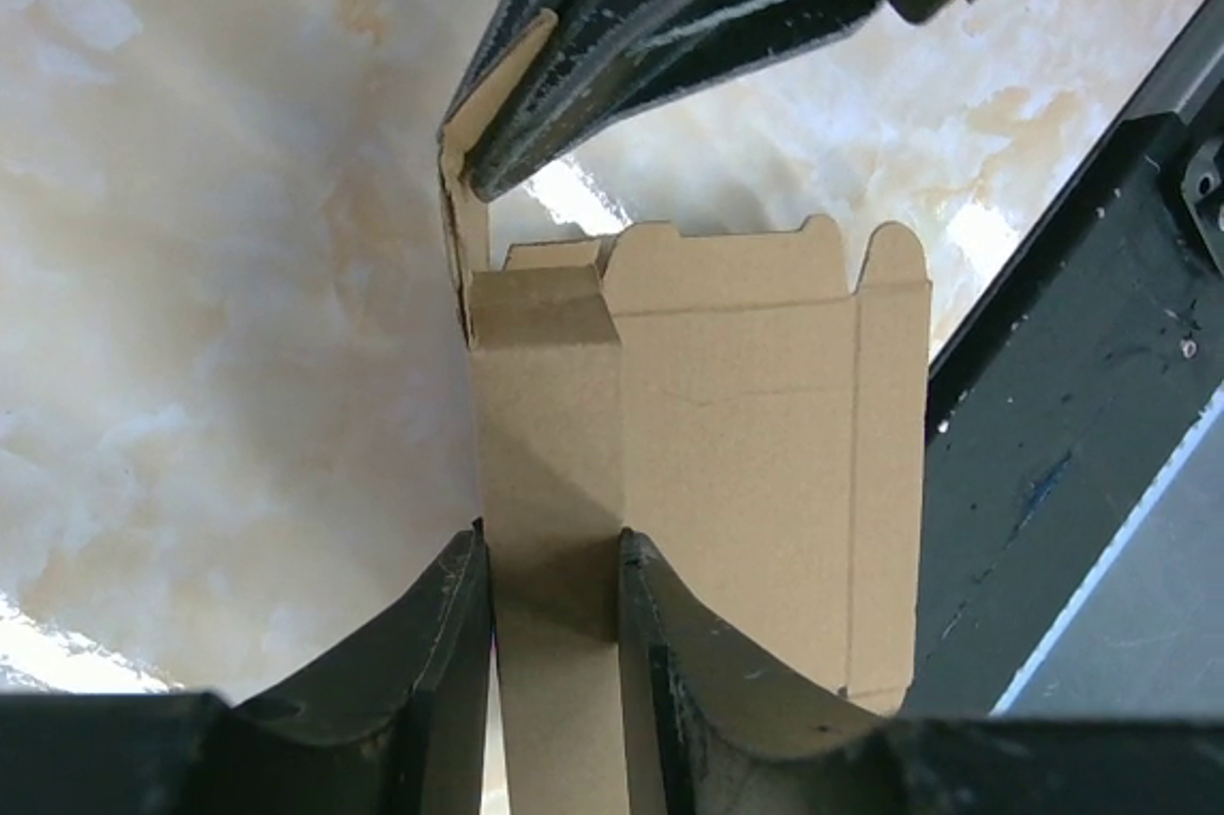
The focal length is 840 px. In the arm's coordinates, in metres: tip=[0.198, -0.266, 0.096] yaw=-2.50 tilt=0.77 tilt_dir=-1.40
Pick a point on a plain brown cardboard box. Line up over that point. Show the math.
Plain brown cardboard box: at (702, 392)
Spot straight below the gripper: (555, 553)
Offset right in the image ≈ 0.070 m
Offset up in the image ≈ 0.017 m
Image right, in the arm's axes = (cos(yaw), sin(yaw)) = (cos(-2.50), sin(-2.50)) = (-0.801, -0.598)
Image up, in the arm's axes = (-sin(yaw), cos(yaw)) = (0.598, -0.801)
Move = offset right × image right + offset up × image up = 0.070 × (-0.801, -0.598) + 0.017 × (0.598, -0.801) = (-0.046, -0.055) m
New position = tip + move = (0.198, -0.266) + (-0.046, -0.055) = (0.152, -0.321) m
Length of the move = √((-0.046)² + (-0.055)²) = 0.072 m
Lined up to begin with (within 0.02 m)? 0.072 ≥ 0.02, so no
